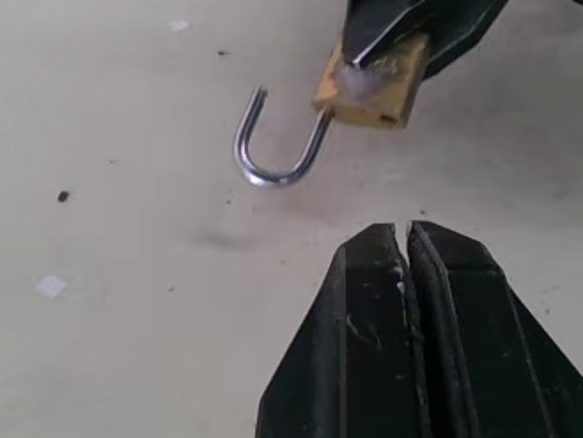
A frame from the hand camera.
In this image, is the point at [445, 336] over 0.04 m away from the camera? (yes/no)
yes
In this photo, does the padlock located at [371, 93] lie less than 0.1 m from the point the shot was taken from? (yes/no)
no
Is it the case that the point at [273, 421] lies farther from the camera than the point at [371, 4]? (yes/no)
no
How far does the point at [80, 195] lie from the point of view of this shot, in meters? Answer in a sentence.
The point at [80, 195] lies at roughly 0.186 m from the camera.
What's the camera's distance to the point at [557, 422], in meters? Answer in a sentence.
In this image, the depth of the point at [557, 422] is roughly 0.062 m.
What is the distance between the camera and the point at [163, 249], in meters? Answer in a sentence.
By my estimate, the point at [163, 249] is 0.178 m from the camera.
Determine whether the point at [96, 408] is positioned at a distance of less than 0.3 m from the camera. (yes/no)
yes
